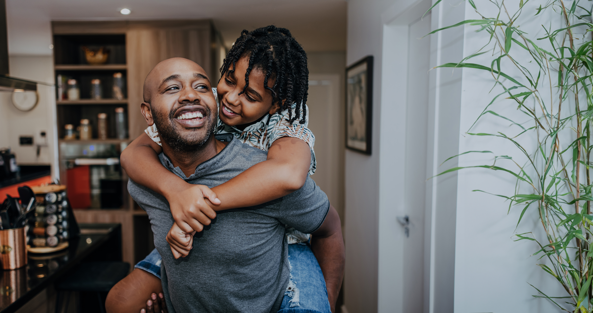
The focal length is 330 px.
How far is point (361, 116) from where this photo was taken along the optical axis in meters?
2.25

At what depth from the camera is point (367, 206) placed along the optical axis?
2.22 metres

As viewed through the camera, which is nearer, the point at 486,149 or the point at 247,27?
the point at 486,149

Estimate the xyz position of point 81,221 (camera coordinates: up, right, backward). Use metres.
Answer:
(-0.64, -2.10, -3.23)

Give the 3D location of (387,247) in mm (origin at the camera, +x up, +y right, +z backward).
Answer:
(-544, 544, -1981)

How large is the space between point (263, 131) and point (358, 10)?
1.71 meters

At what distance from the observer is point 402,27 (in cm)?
183

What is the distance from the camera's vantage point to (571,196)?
1.20 metres

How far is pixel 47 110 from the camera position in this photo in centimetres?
534

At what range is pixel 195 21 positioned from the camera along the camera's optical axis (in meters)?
3.12

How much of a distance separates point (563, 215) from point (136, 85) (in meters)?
3.29

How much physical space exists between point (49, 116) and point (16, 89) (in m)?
4.35

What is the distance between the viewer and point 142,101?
287 cm

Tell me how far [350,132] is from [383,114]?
73 centimetres

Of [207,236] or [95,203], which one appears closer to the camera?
[207,236]

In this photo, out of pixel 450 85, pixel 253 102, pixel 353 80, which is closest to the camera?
pixel 253 102

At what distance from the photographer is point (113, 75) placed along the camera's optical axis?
3416 millimetres

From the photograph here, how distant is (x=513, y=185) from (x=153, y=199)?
1.19 m

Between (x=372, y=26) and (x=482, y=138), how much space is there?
1193 millimetres

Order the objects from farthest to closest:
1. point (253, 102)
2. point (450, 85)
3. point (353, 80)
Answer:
1. point (353, 80)
2. point (450, 85)
3. point (253, 102)

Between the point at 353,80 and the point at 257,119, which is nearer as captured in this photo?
the point at 257,119

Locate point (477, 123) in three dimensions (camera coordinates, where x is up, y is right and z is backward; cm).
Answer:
(11, 63, -114)

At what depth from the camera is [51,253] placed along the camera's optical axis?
168 centimetres
